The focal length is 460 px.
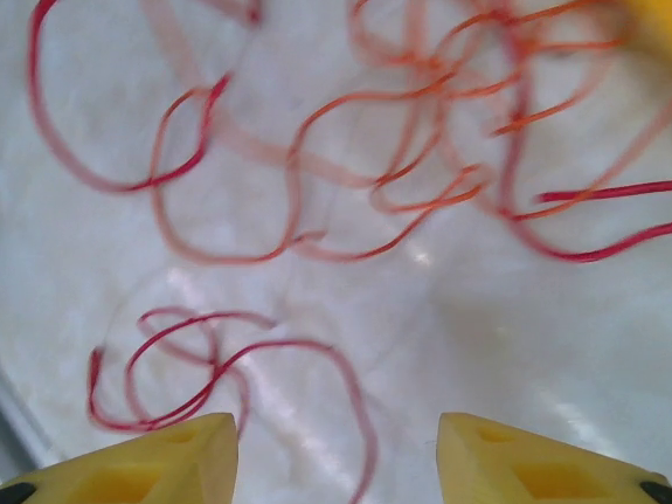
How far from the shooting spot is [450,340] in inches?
6.20

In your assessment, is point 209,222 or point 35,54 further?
point 35,54

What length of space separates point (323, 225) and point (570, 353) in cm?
9.5

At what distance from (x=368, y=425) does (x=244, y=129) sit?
0.121 m

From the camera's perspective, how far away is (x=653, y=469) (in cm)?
14.0

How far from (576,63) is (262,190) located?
0.387 feet

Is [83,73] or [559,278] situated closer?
[559,278]

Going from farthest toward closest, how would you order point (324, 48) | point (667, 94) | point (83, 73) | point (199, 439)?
point (83, 73), point (324, 48), point (667, 94), point (199, 439)

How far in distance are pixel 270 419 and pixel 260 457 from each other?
0.60 inches

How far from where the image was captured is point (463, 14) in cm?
16.4

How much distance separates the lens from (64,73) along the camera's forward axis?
0.669 ft

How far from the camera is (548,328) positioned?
15.0cm

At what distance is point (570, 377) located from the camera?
5.81 inches

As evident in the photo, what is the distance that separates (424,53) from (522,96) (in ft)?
0.124

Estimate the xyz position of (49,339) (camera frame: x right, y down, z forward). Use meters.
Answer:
(-0.124, 0.038, 0.196)

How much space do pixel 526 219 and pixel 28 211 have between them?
20.7 cm

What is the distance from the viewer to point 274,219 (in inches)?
6.92

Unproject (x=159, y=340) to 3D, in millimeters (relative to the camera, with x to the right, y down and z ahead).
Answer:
(-71, 36, 184)

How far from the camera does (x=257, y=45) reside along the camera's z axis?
183 mm

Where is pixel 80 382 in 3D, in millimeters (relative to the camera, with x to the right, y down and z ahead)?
(-108, 55, 191)

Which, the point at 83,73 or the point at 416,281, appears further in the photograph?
the point at 83,73

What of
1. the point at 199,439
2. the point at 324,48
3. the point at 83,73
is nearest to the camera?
the point at 199,439

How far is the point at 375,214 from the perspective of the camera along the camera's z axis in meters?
0.167
